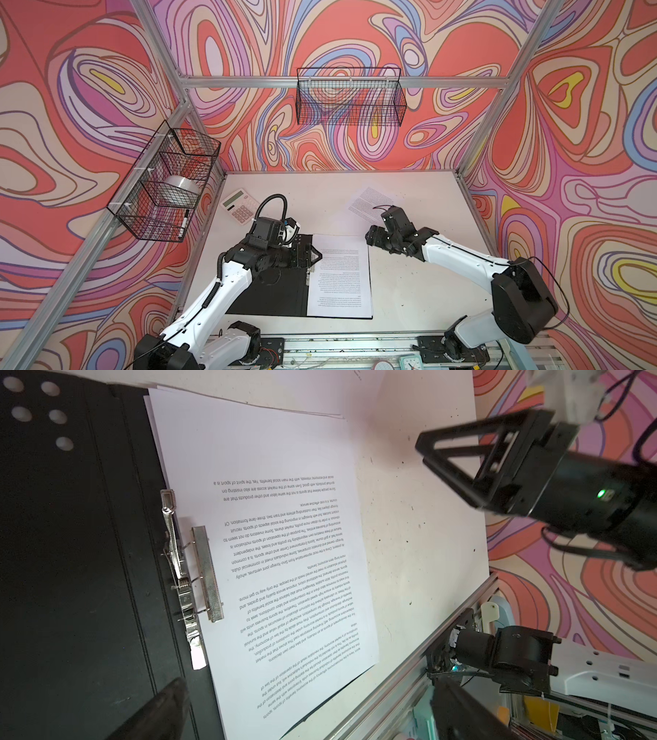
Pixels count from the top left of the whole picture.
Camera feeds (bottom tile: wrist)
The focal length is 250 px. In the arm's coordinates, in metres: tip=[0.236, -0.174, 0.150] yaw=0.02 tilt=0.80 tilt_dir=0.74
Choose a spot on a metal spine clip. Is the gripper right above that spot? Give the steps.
Metal spine clip: pixel (207, 574)
Going straight down, the gripper lands at: (204, 624)
Error right in the image ≈ -0.003 m
Error up in the image ≈ 0.040 m
Image right, in the arm's axes = (cos(yaw), sin(yaw)) = (cos(0.02), sin(0.02)) = (1.000, 0.020)
Image up, in the arm's axes = (-sin(yaw), cos(yaw)) = (-0.020, 1.000)
Move = error right * image right + error up * image up = -0.003 * (1.000, 0.020) + 0.040 * (-0.020, 1.000) = (-0.004, 0.040) m
Target = tip + move = (0.236, -0.174) + (-0.004, 0.040) = (0.232, -0.134) m
Length of the move = sqrt((-0.004)^2 + 0.040^2) = 0.040 m
Lined up (within 0.02 m)? 0.040 >= 0.02, so no
